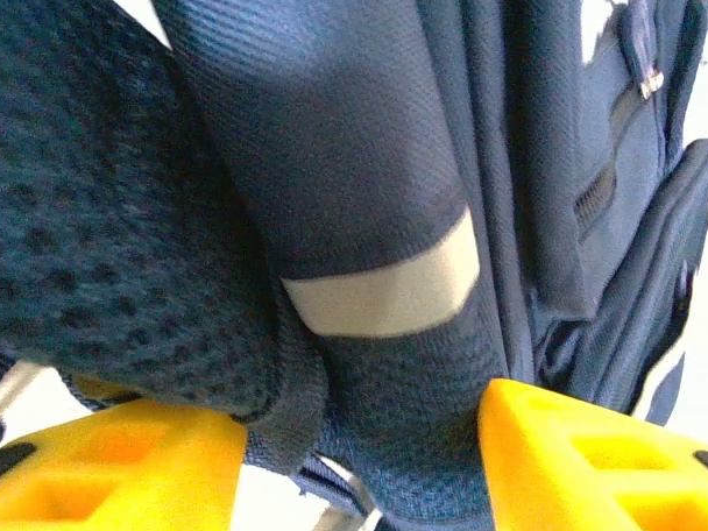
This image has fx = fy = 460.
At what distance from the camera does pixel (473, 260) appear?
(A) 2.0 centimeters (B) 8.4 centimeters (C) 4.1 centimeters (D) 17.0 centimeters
(B)

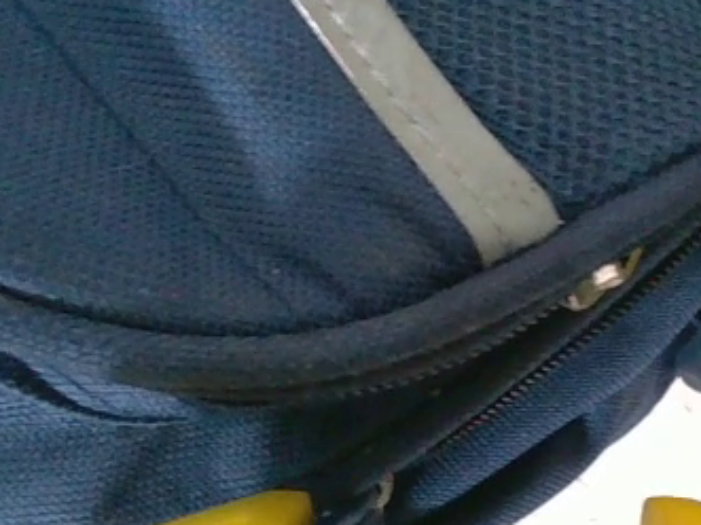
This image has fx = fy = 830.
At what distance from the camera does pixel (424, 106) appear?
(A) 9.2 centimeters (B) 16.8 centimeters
(A)

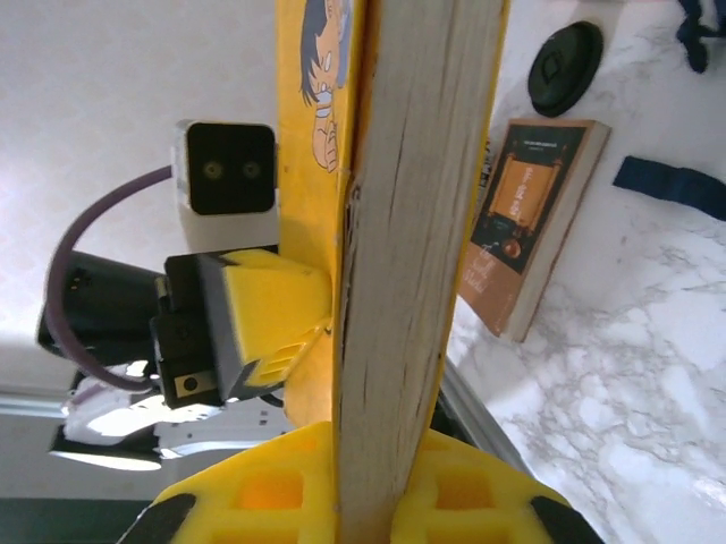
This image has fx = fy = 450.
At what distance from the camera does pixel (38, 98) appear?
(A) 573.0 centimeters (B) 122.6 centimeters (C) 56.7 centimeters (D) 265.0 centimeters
(C)

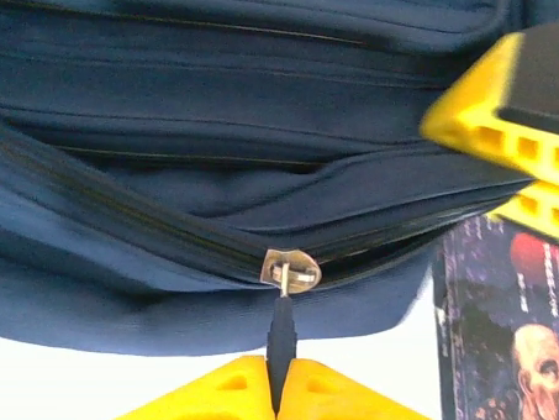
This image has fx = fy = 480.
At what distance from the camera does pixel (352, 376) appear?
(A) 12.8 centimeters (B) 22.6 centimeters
(B)

